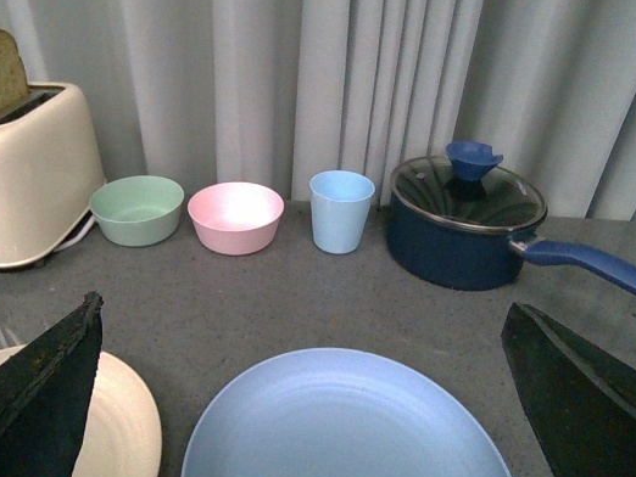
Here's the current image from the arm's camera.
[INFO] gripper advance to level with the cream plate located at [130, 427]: 16 cm
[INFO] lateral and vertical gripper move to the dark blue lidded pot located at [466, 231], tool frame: 20 cm right, 20 cm down
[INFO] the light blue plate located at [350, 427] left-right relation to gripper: Right
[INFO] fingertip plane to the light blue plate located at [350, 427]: 17 cm
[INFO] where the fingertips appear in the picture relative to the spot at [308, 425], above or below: Above
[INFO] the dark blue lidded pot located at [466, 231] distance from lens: 49 cm
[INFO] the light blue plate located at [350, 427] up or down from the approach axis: Down
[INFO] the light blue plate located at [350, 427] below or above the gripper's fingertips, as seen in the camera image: Below
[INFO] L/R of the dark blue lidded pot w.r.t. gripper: Right
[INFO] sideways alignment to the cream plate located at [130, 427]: 11 cm left
